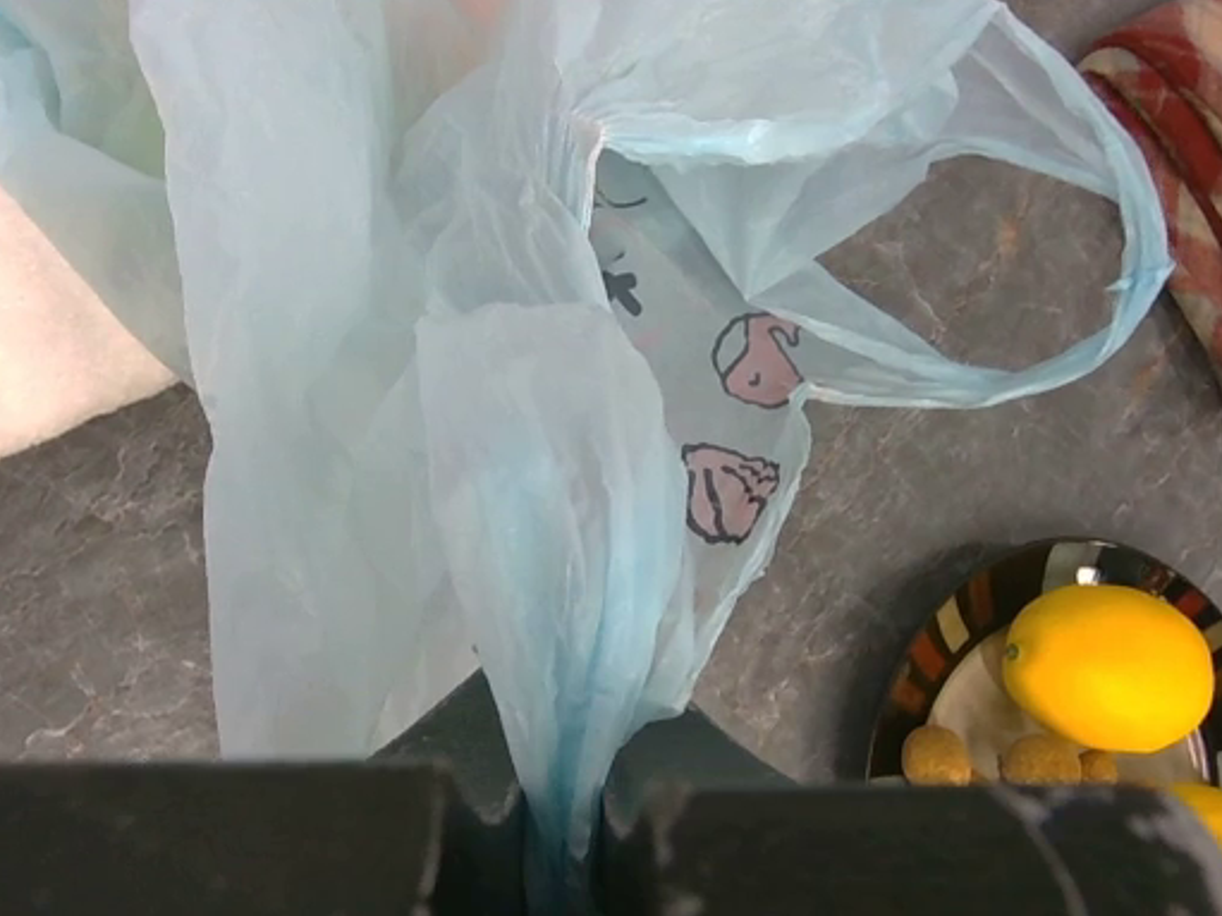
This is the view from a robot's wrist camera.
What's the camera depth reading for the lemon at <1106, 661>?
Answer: It's 35.4 centimeters away.
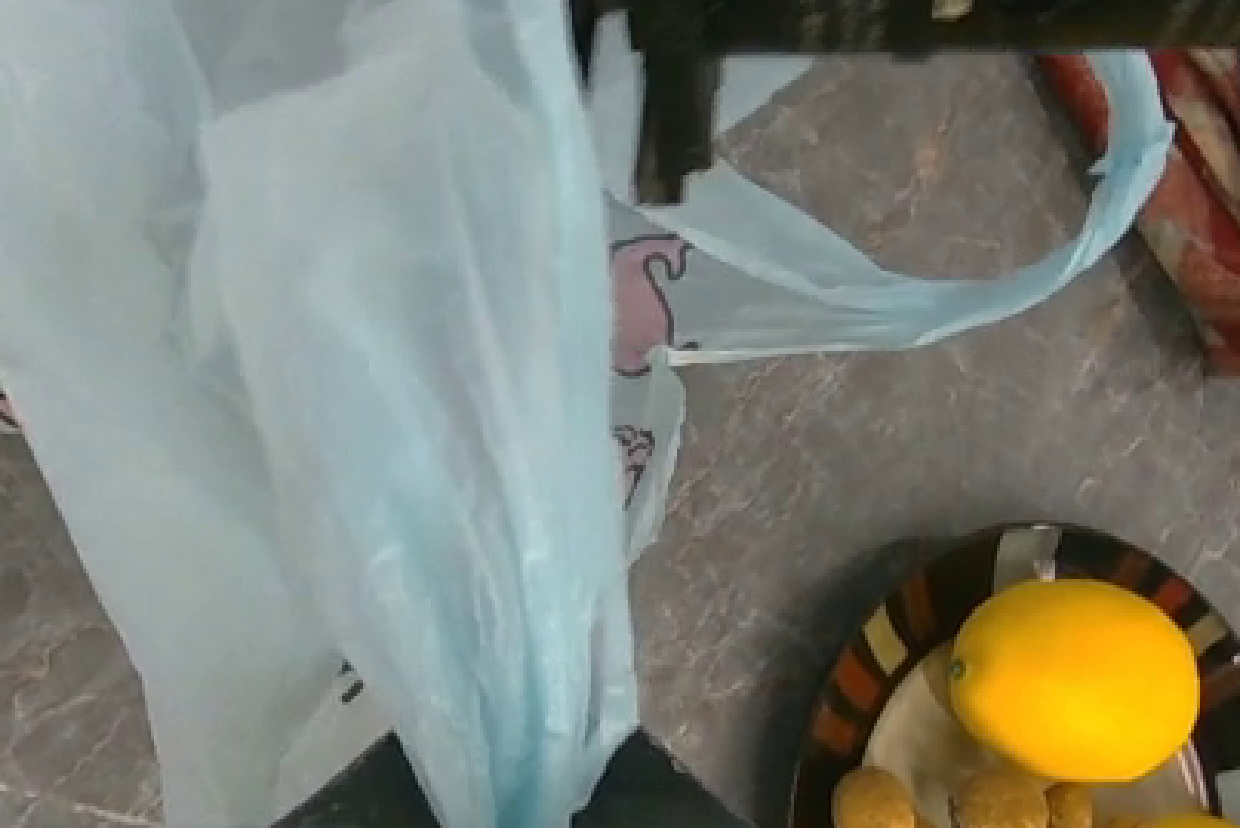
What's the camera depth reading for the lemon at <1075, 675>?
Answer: It's 37.2 centimeters away.
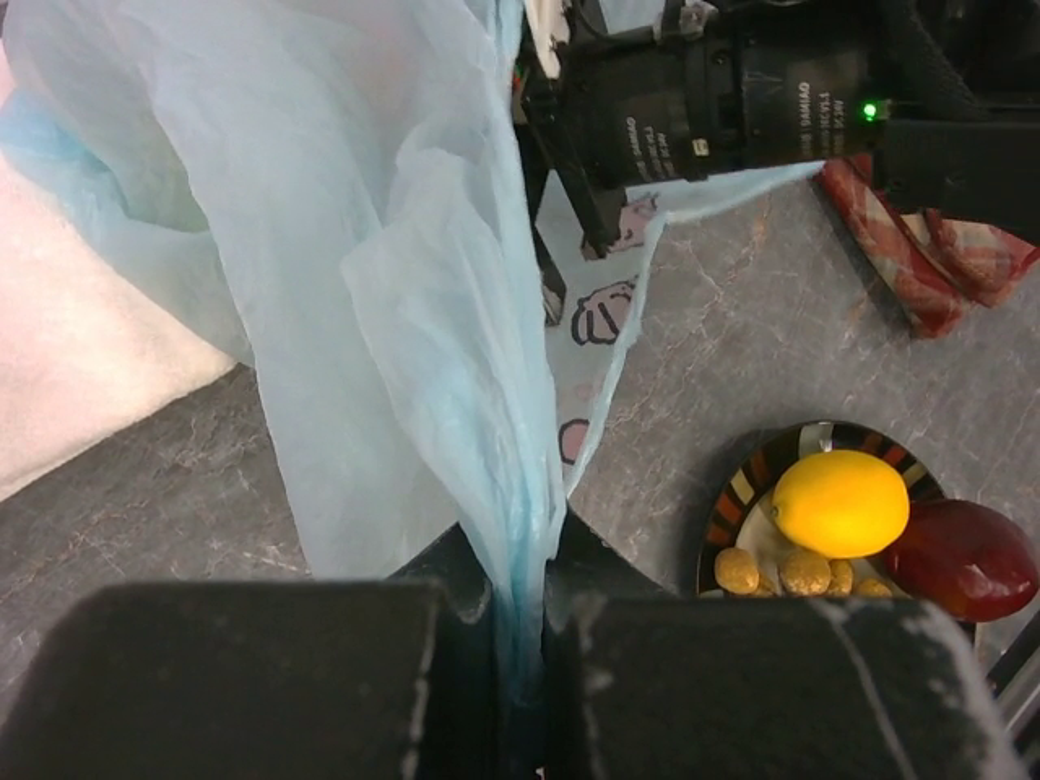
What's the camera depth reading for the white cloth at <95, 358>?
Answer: It's 29.5 centimeters away.
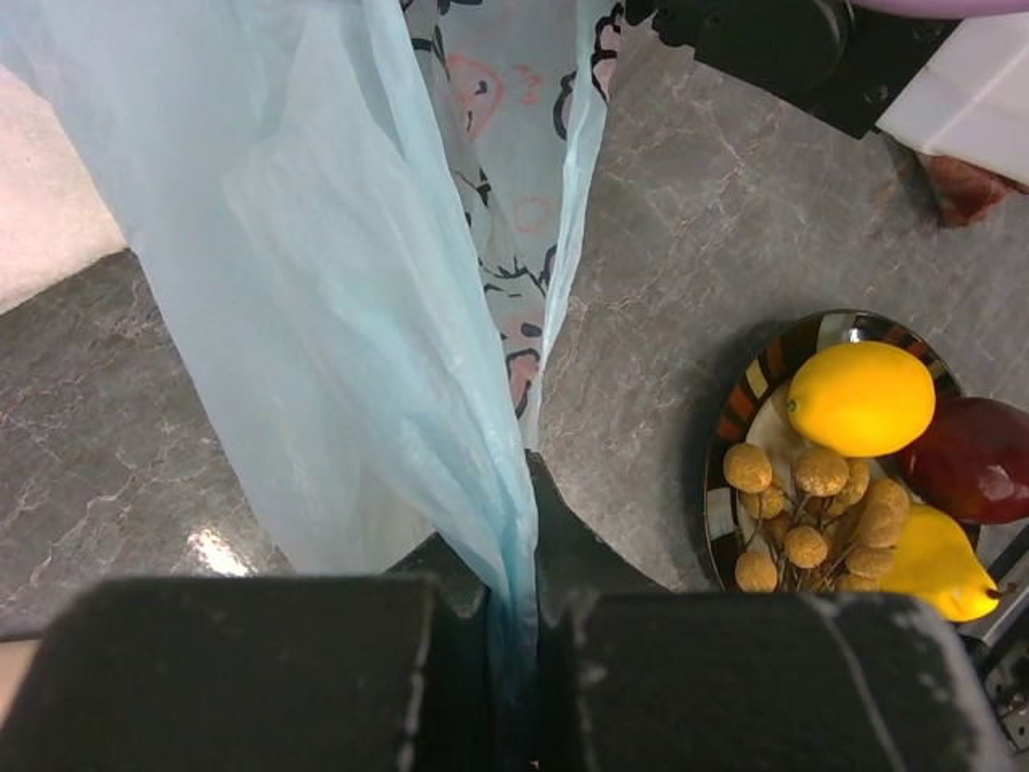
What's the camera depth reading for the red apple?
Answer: It's 36.0 centimeters away.
